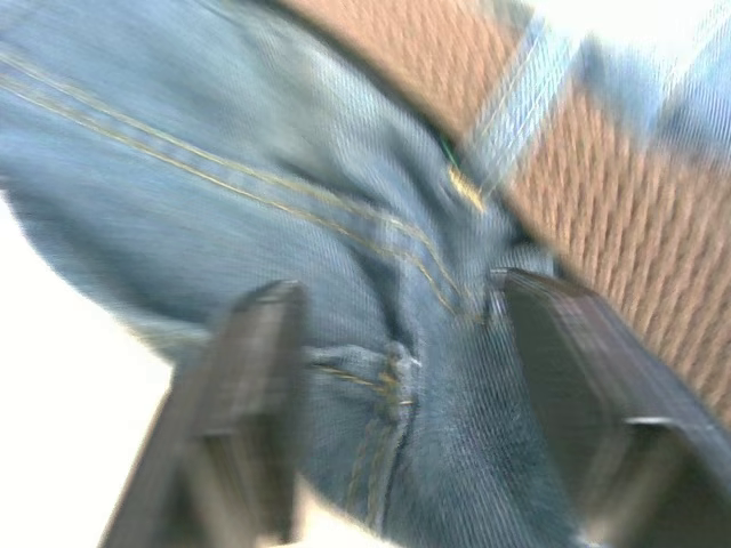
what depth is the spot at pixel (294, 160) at Looks like 13.4 centimetres.
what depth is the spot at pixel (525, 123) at Looks like 11.1 centimetres.
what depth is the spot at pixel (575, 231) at Looks like 10.5 centimetres.
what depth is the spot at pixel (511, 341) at Looks like 10.3 centimetres.
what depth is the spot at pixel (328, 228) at Looks like 12.5 centimetres.
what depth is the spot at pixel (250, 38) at Looks like 14.6 centimetres.
